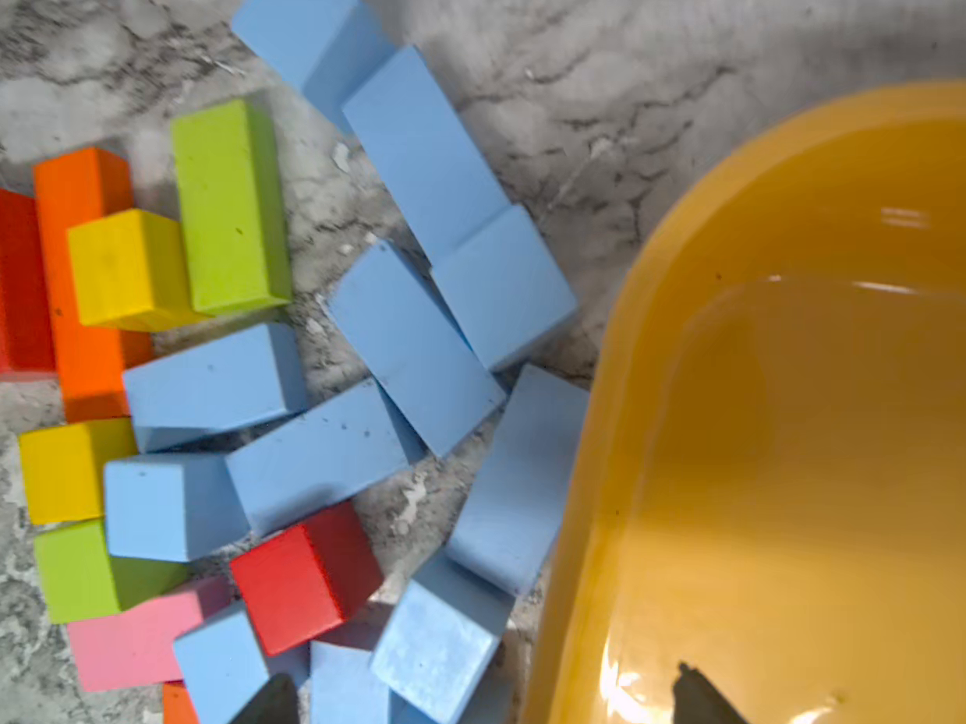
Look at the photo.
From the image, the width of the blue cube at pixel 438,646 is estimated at 1.2 inches.
